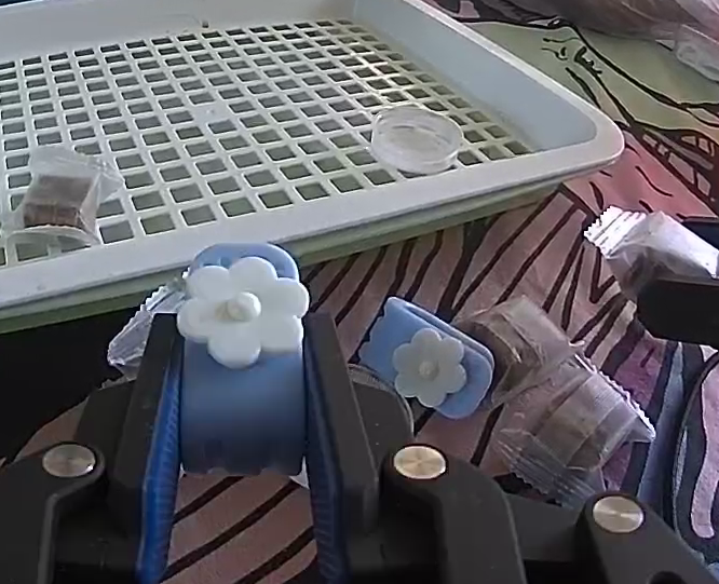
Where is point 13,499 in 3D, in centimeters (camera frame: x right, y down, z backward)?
(-3.9, 2.6, -6.8)

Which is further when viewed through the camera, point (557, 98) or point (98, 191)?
point (557, 98)

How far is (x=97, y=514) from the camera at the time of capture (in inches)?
2.91

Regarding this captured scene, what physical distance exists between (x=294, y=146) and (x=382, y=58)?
0.119 meters

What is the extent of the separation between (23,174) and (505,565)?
25.1 cm

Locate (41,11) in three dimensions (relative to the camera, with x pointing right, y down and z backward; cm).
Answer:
(-18.3, -16.0, -32.8)

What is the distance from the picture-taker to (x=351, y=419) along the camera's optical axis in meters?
0.092

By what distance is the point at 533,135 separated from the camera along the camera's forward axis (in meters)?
0.319

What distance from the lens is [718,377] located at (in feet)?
0.738

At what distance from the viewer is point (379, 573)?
7.2cm

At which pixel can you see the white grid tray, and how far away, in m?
(123, 275), 0.179 m

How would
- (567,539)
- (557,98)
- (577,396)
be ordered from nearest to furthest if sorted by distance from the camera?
1. (567,539)
2. (577,396)
3. (557,98)

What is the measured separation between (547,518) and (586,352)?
16.1 cm

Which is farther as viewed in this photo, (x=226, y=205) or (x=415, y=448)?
(x=226, y=205)

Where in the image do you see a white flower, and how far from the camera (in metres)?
(241, 372), 0.108 metres

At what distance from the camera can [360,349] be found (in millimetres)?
209

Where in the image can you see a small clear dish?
(416, 141)

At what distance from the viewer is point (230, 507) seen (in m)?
0.172

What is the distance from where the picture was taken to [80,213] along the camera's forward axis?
8.18 inches

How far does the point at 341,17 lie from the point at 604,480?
1.131ft
